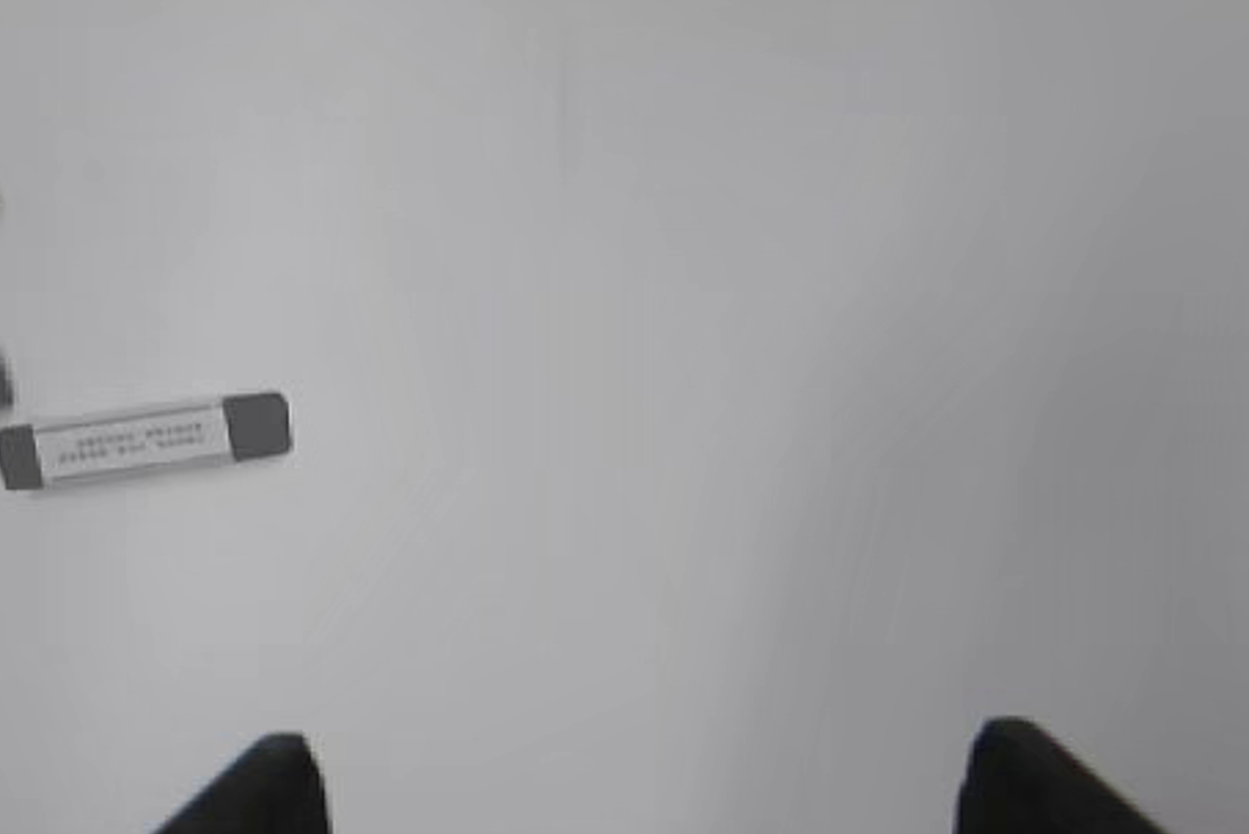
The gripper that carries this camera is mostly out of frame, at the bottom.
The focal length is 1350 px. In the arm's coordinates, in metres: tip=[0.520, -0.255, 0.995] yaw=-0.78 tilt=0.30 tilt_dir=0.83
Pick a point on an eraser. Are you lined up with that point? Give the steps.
Eraser: pixel (243, 428)
Going straight down, the gripper lands at: (642, 542)
Offset right in the image ≈ -0.093 m
Offset up in the image ≈ 0.029 m
Image right, in the arm's axes = (cos(yaw), sin(yaw)) = (cos(-0.78), sin(-0.78)) = (0.711, -0.703)
Image up, in the arm's axes = (-sin(yaw), cos(yaw)) = (0.703, 0.711)
Move = offset right × image right + offset up × image up = -0.093 × (0.711, -0.703) + 0.029 × (0.703, 0.711) = (-0.046, 0.086) m
Target = tip + move = (0.520, -0.255) + (-0.046, 0.086) = (0.474, -0.169) m
Length of the move = √((-0.046)² + 0.086²) = 0.098 m
Lined up (within 0.02 m)? 0.098 ≥ 0.02, so no
